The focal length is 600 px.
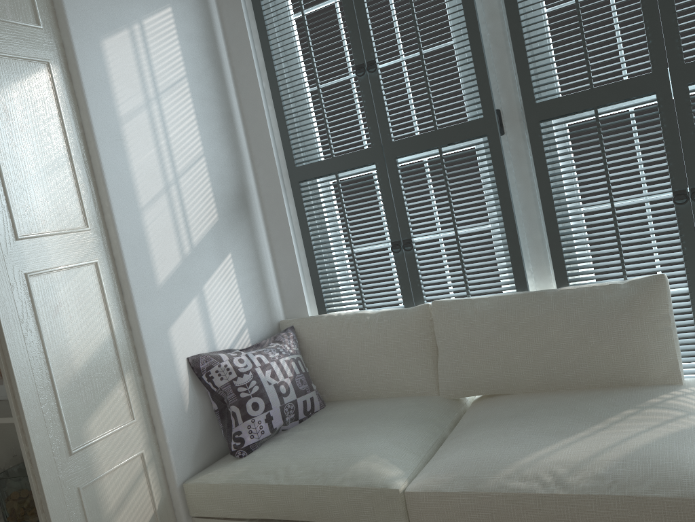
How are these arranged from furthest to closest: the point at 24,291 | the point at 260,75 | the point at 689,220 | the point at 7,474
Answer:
the point at 260,75, the point at 7,474, the point at 689,220, the point at 24,291

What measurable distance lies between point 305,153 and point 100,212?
91 cm

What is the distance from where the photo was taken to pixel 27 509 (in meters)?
1.89

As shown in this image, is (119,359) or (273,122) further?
(273,122)

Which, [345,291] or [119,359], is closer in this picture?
[119,359]

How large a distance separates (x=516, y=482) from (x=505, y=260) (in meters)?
0.86

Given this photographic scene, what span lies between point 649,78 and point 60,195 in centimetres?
179

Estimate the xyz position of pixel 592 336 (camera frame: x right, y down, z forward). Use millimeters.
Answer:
(768, 237, 1885)

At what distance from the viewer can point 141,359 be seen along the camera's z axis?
191 cm

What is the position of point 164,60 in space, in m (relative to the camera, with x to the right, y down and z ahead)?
(-0.66, -0.72, 2.17)

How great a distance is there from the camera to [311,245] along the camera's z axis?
97.0 inches

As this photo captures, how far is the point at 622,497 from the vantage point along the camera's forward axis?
52.5 inches

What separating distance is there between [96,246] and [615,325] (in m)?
1.61

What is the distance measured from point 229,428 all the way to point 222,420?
0.05 metres

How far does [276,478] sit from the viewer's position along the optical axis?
5.90 feet

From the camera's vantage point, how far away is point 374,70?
7.26ft

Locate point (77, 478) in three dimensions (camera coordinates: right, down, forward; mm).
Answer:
(-749, 602, 1671)

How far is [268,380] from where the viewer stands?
212 cm

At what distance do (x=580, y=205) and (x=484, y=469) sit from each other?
0.94 metres

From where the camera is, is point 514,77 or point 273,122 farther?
point 273,122

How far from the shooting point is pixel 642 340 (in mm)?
1831

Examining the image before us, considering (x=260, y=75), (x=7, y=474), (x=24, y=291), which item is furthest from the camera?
(x=260, y=75)

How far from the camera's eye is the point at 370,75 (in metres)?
2.23
